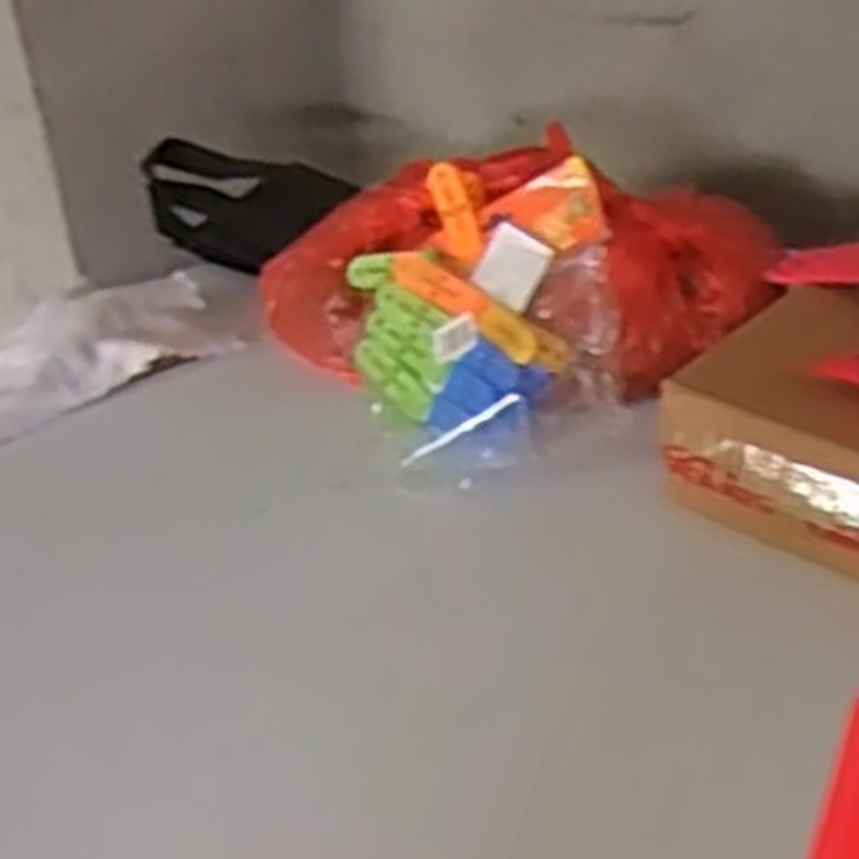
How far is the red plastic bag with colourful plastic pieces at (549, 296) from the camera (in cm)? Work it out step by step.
Edge pixels: (328, 369), (719, 196)
Physical size: about 25.3 cm
Size in pixels = sqrt((719 - 328)^2 + (369 - 196)^2) = 428 px
Focal length: about 1360 px
Depth = focal length * physical size / size in pixels = 1360 * 25.3 / 428 = 80.4 cm
